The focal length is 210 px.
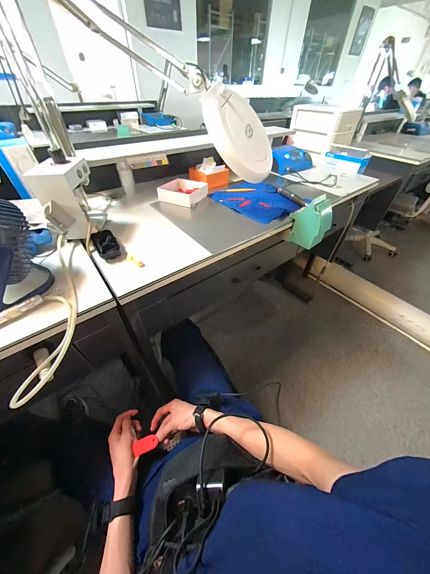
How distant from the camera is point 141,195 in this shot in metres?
0.822

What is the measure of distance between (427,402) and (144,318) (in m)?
1.482

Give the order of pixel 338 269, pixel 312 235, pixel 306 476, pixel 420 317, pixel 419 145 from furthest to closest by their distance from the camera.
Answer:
pixel 419 145 > pixel 338 269 > pixel 420 317 > pixel 312 235 > pixel 306 476

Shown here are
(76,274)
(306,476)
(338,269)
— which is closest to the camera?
(306,476)

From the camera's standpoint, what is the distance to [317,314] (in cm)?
142.1

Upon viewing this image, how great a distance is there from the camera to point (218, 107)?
1.486 feet

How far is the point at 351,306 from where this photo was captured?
152.2 cm

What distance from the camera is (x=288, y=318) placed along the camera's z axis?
55.03 inches

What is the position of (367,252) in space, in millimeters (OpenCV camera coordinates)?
(1345, -303, 1866)

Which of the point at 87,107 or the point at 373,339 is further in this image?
the point at 87,107

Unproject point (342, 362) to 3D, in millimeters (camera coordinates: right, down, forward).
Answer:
(734, 432, 1215)

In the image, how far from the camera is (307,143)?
4.469 feet

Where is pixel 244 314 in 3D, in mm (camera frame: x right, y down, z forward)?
(203, 189, 1450)

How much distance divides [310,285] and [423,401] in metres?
0.846

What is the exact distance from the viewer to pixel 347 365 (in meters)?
1.204

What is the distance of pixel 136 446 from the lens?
48.3 cm

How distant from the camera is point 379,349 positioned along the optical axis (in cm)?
129.4

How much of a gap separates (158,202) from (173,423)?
0.674 metres

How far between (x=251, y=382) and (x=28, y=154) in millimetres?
1228

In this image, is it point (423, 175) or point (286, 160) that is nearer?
point (286, 160)

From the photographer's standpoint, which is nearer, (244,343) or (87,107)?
(244,343)

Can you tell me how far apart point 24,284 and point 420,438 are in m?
1.613

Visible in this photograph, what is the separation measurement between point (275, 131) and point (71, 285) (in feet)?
3.928
